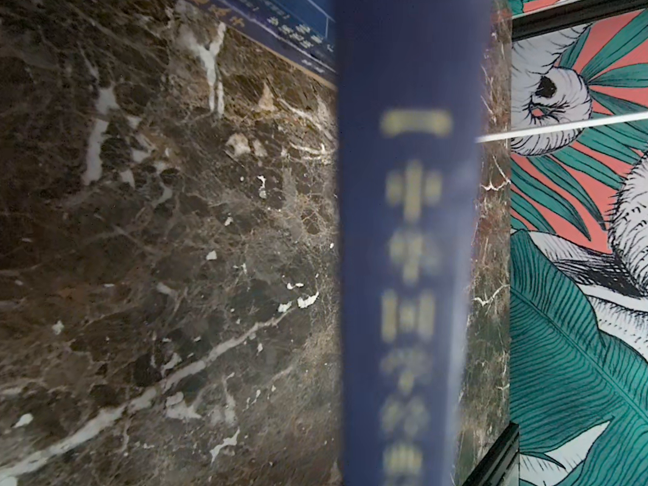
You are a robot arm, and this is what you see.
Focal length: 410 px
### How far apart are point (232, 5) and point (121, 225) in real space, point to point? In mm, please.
96

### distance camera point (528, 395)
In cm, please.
73.8

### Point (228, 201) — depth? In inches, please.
9.1

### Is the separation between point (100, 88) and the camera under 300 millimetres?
yes

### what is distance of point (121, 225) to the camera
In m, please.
0.189

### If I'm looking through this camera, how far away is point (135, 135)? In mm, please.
195

